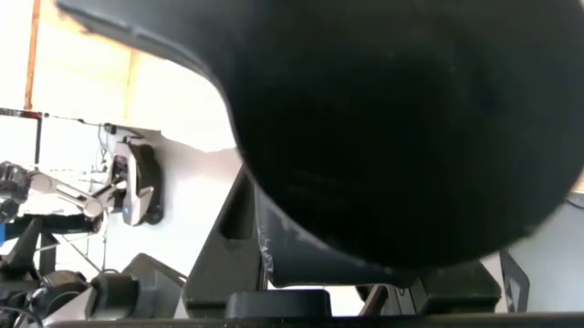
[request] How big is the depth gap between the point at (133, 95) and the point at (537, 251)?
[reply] 182 millimetres
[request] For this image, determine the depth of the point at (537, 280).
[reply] 830 millimetres
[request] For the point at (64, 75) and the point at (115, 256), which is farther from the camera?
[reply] the point at (115, 256)
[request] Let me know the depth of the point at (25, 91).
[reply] 808 millimetres
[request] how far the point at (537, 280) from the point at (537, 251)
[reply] 82 millimetres
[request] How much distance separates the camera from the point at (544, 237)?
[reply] 814 millimetres
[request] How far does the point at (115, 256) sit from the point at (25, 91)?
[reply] 1890 millimetres
